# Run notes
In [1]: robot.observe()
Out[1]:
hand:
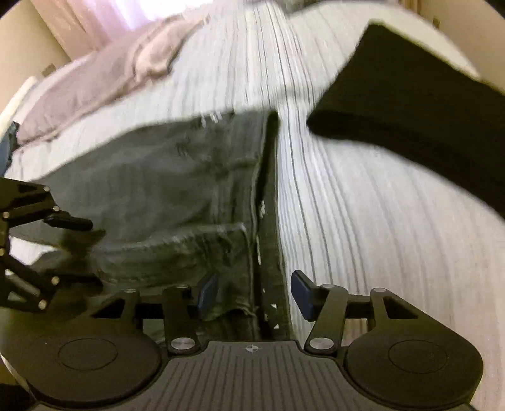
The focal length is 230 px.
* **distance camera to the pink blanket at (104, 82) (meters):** 0.453
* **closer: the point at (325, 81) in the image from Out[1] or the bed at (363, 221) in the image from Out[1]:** bed at (363, 221) in the image from Out[1]
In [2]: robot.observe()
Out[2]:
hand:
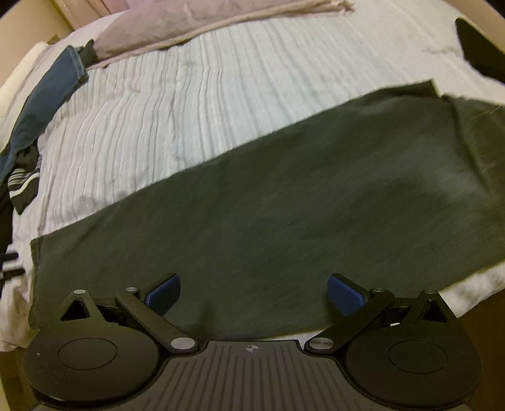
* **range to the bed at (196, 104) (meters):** 0.321
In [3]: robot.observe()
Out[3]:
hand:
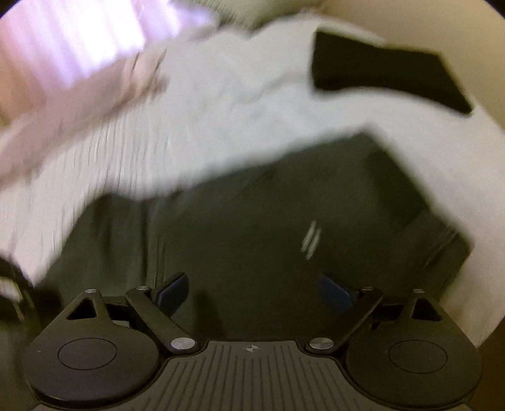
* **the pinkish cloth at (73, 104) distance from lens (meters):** 0.467
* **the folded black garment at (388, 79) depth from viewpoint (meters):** 0.324
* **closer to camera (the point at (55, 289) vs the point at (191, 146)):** point at (55, 289)
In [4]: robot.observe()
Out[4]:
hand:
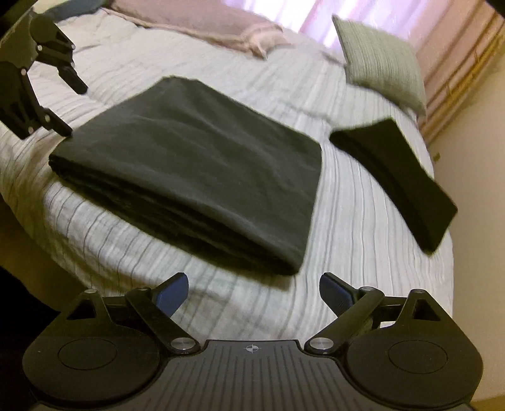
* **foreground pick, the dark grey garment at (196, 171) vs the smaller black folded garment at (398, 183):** dark grey garment
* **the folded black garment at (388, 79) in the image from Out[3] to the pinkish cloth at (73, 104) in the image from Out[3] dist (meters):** 0.743
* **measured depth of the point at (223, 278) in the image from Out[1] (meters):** 0.207
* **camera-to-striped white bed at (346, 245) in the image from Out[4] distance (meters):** 0.275
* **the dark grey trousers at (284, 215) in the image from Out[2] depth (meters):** 0.225
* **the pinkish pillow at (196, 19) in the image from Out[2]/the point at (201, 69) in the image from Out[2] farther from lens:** pinkish pillow at (196, 19) in the image from Out[2]
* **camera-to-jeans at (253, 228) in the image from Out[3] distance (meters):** 0.212
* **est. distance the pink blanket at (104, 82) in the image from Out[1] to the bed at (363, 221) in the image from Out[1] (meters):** 0.628
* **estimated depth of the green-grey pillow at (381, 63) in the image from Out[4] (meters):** 0.586
